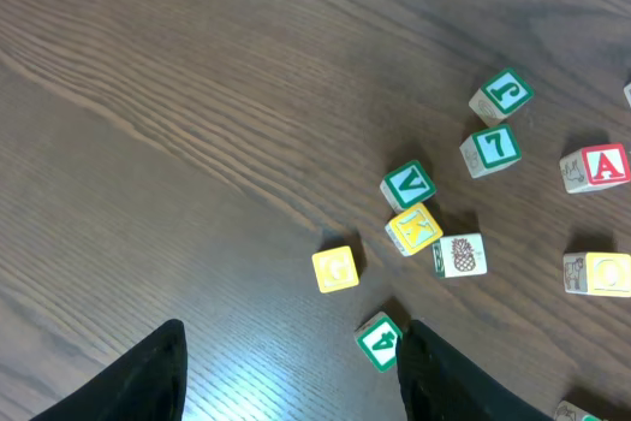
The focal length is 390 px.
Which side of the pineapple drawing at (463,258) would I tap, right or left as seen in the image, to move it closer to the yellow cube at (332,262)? right
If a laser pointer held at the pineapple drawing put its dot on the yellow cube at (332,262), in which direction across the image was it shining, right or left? left
